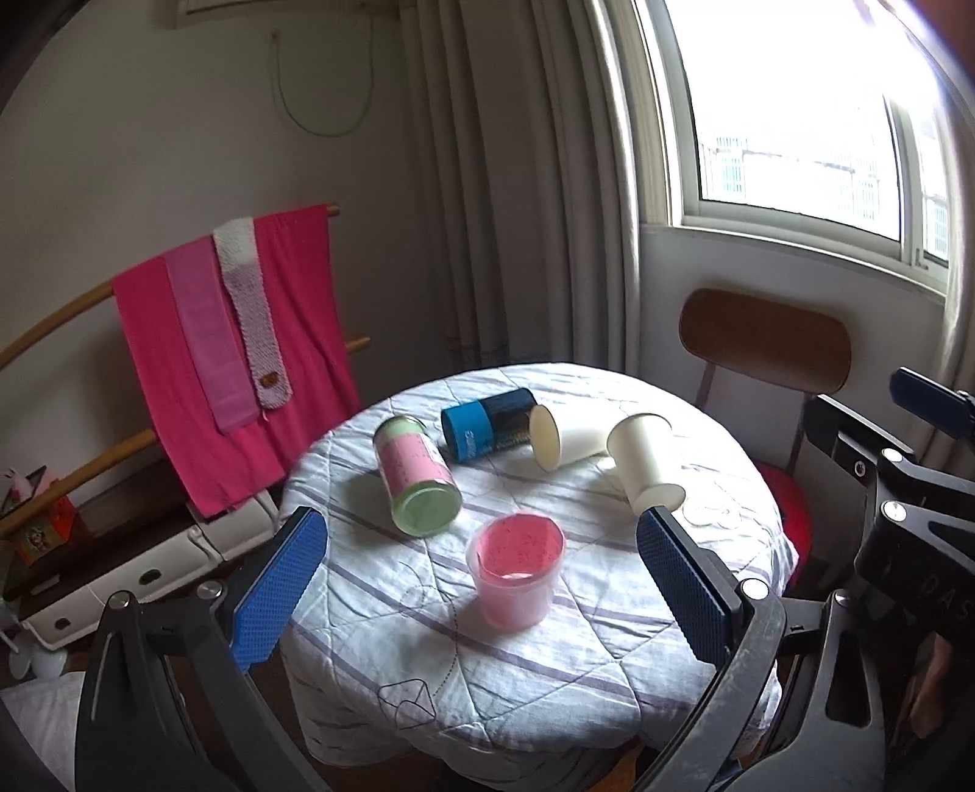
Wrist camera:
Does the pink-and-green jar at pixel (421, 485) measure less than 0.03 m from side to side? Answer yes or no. no
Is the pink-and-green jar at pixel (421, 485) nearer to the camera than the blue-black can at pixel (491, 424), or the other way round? pink-and-green jar
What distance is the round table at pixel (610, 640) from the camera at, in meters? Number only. 0.22
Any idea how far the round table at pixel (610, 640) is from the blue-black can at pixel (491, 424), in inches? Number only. 10
